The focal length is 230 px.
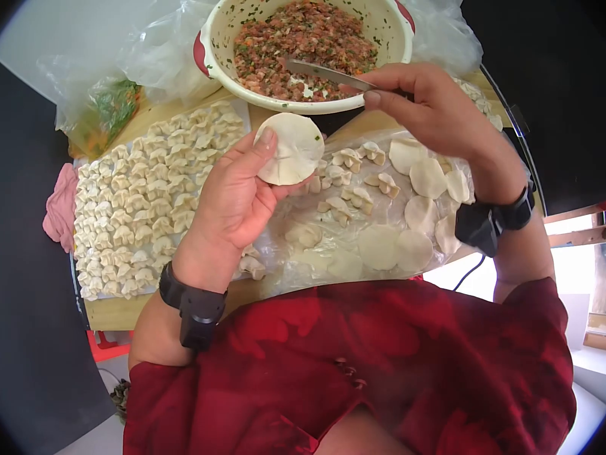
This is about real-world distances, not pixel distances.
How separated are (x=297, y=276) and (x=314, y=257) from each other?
0.053 m

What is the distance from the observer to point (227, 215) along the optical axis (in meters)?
0.194

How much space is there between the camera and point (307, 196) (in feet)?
1.142

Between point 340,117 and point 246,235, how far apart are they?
260 mm

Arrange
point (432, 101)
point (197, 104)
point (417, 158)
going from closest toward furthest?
point (432, 101) → point (417, 158) → point (197, 104)

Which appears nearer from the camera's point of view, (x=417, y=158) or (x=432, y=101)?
(x=432, y=101)

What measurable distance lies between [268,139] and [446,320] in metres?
0.241

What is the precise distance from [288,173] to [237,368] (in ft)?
0.636

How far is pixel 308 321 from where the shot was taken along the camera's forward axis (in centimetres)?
21.6

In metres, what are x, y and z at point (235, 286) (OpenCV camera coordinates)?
(-0.104, 0.090, 0.341)

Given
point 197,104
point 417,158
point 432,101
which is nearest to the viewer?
point 432,101

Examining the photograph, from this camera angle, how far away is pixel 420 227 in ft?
1.087

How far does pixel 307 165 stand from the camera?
0.228 metres

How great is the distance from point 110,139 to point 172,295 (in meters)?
0.446

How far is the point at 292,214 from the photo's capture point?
0.346 m

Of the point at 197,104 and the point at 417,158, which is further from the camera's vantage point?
the point at 197,104

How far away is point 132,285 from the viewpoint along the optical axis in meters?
0.308

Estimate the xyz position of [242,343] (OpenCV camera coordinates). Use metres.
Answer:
(-0.060, 0.115, 0.207)

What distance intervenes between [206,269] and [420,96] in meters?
0.239

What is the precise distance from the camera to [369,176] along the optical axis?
0.339 metres

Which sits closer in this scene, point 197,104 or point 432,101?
point 432,101

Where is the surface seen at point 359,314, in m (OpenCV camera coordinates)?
(0.055, 0.084, 0.213)

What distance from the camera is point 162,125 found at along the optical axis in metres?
0.340
